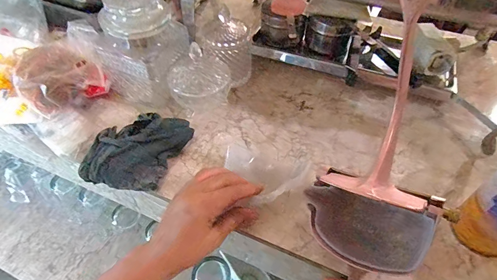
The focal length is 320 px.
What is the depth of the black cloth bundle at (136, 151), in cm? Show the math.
Edges: (79, 175), (194, 130)
Actual span ≈ 17.6 cm
Apparent span = √((194 - 79)² + (175 - 130)²) = 123 px
Distance = focal length · actual span / apparent span = 320 · 17.6 / 123 = 45.8 cm
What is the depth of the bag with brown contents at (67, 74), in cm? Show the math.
Edges: (17, 93), (96, 63)
Actual span ≈ 13.6 cm
Apparent span = √((96 - 17)² + (93 - 63)²) = 85 px
Distance = focal length · actual span / apparent span = 320 · 13.6 / 85 = 51.2 cm
